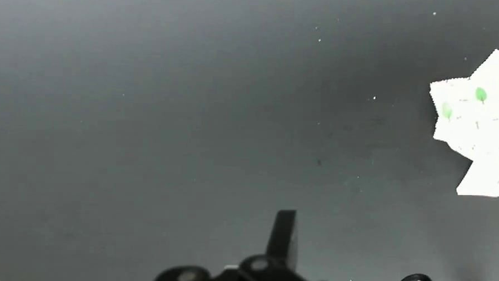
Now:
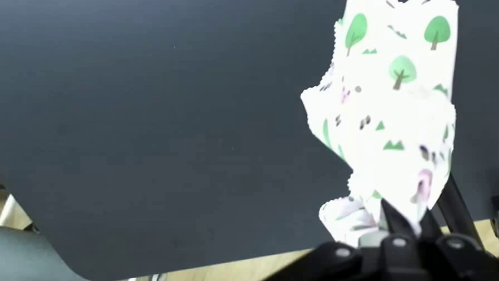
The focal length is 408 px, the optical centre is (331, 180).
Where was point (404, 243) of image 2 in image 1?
on the gripper
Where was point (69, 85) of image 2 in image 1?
[84, 200]
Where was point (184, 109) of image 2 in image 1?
[198, 227]
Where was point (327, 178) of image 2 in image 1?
out of view
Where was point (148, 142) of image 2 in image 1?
[157, 250]
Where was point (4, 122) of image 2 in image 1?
[7, 224]
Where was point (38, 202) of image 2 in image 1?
out of view
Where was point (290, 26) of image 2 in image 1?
[308, 173]
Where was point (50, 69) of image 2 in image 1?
[66, 185]
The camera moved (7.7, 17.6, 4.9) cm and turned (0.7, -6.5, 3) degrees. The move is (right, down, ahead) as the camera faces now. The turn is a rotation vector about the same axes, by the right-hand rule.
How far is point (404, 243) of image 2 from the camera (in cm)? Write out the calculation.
Match in image 1: it moves with the camera, so can't triangulate
Estimated depth ≈ 12.7 cm
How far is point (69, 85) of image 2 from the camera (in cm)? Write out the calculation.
Match in image 1: (84, 200)
Lens distortion: small
Without the rotation = (84, 200) rotated by (-0.7, 6.5, -3) degrees = (145, 215)
Disparity in y = 215 − 85 = 130 px
Pixels from centre = 215 − 180 = 35 px
Depth = (focal length × move down − pixels from centre × move ahead) / disparity = (408 × 17.6 − 35 × 4.9) / 130 = (7180.8 − 171.5) / 130 = 7009.3 / 130 = 53.9 cm
